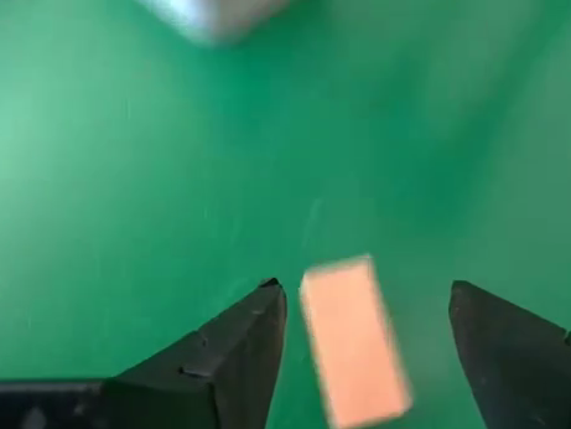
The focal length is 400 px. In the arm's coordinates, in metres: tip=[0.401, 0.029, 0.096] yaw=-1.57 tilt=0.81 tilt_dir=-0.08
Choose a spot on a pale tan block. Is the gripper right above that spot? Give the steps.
Pale tan block: at (354, 344)
Going straight down, the gripper lands at: (346, 338)
Gap right in the image ≈ 0.004 m
Gap up in the image ≈ -0.002 m
Image right, in the arm's axes = (cos(yaw), sin(yaw)) = (cos(-1.57), sin(-1.57)) = (0.001, -1.000)
Image up, in the arm's axes = (-sin(yaw), cos(yaw)) = (1.000, 0.001)
Move = gap right × image right + gap up × image up = 0.004 × (0.001, -1.000) + (-0.002) × (1.000, 0.001) = (-0.002, -0.004) m
Goal = tip + move = (0.401, 0.029) + (-0.002, -0.004) = (0.399, 0.025) m
Length of the move = √((-0.002)² + (-0.004)²) = 0.004 m
Lined up (within 0.02 m)? 0.004 < 0.02, so yes
